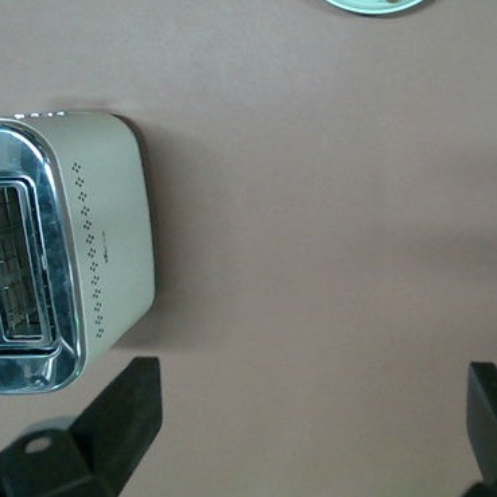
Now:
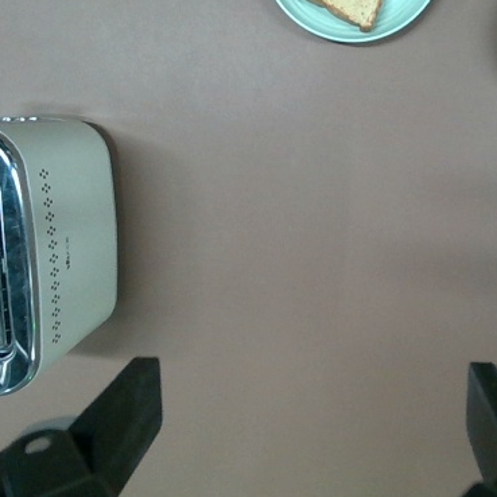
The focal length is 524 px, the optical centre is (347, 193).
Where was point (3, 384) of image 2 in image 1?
[50, 381]
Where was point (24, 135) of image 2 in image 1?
[54, 130]
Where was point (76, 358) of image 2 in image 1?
[119, 353]
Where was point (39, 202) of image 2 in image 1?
[74, 197]
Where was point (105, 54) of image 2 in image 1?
[127, 44]
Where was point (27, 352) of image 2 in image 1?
[73, 348]
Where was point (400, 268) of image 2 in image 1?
[441, 245]
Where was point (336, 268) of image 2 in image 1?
[374, 249]
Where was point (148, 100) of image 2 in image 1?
[174, 88]
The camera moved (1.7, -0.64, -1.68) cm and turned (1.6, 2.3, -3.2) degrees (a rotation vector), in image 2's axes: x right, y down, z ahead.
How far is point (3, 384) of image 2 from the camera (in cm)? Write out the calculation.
Match in image 1: (50, 381)
Lens distortion: small
With the camera's turn undone = (50, 381) rotated by (-1.6, -2.3, 3.2) degrees = (7, 384)
Shift in x = 7 - 3 = 4 px, too small to triangulate
Estimated depth: about 48.3 cm
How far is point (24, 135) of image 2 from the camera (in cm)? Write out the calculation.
Match in image 1: (54, 130)
Lens distortion: small
With the camera's turn undone = (54, 130) rotated by (-1.6, -2.3, 3.2) degrees = (31, 126)
Shift in y = 126 - 135 = -9 px, too small to triangulate
Estimated depth: about 47.9 cm
